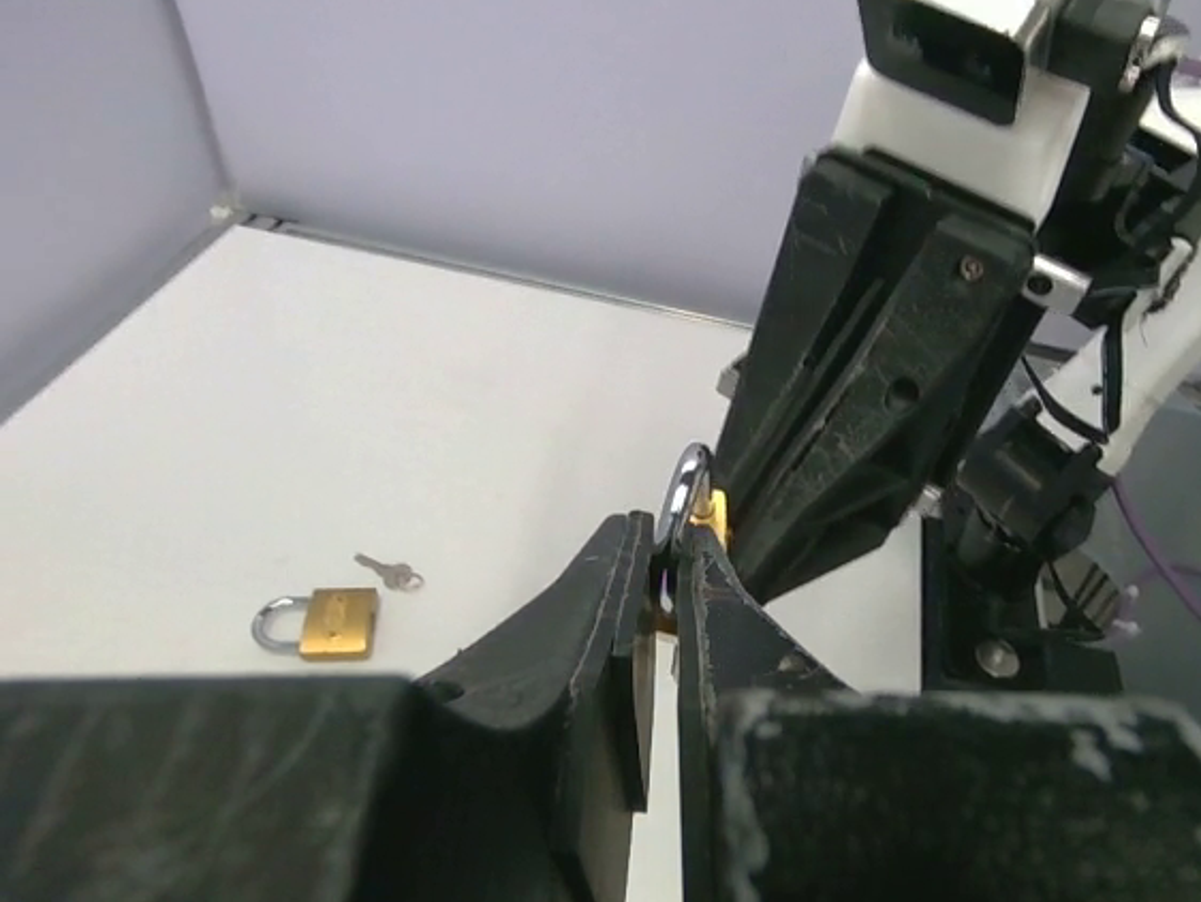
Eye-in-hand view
What is the depth value of the small brass padlock? Give it in millimeters. Digits only.
=> 527
What's the z-distance of the key located at (400, 578) from the camera? Give it in millimeters. Digits only.
=> 569
Longest side of the small brass padlock — how long? Give it in millimeters. Digits only.
=> 81
